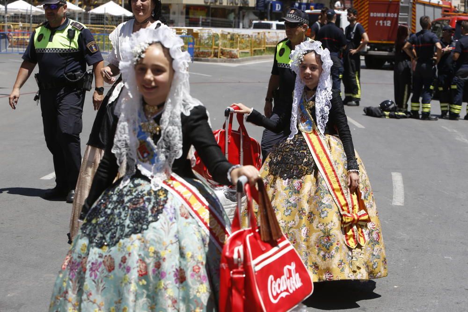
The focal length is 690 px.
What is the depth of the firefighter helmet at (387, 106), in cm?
1489.1
